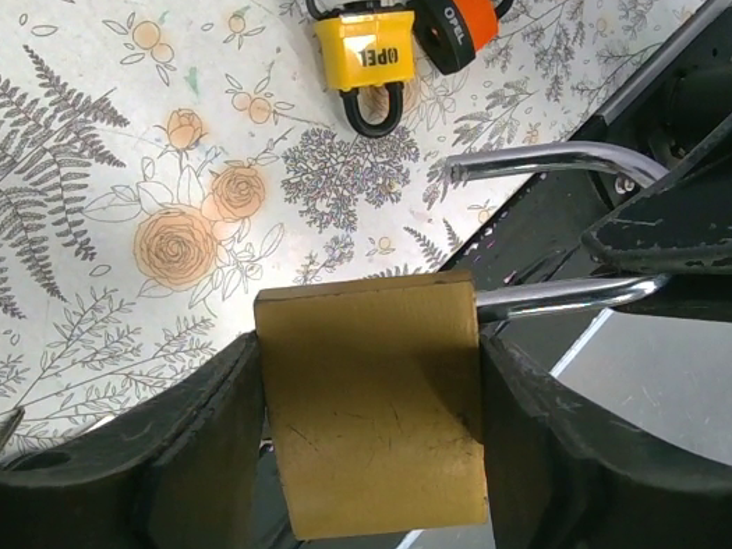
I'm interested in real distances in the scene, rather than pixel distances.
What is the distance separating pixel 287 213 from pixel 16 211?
4.89 inches

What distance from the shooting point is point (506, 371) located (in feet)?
0.374

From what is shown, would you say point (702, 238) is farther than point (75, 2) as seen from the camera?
No

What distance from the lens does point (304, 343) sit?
13.4 centimetres

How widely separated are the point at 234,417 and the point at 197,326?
214 mm

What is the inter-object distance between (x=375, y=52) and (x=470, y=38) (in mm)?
63

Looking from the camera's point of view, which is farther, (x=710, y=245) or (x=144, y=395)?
(x=144, y=395)

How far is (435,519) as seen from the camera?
14.4 centimetres

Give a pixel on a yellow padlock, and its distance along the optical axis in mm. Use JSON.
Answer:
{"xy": [366, 49], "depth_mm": 297}

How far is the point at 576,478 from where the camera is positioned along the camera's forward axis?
0.073 metres

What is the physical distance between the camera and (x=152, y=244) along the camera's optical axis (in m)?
0.292

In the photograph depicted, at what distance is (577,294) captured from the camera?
0.451 feet

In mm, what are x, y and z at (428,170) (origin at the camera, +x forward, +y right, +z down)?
(356, 37, -62)

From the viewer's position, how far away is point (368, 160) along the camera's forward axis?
1.106 feet

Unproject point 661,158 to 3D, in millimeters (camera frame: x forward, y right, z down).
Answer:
(425, 215, -85)

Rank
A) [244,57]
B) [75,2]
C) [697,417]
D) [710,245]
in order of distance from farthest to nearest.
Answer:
[697,417] > [244,57] > [75,2] > [710,245]

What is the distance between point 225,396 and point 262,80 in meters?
0.237

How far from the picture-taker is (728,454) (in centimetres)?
56.1
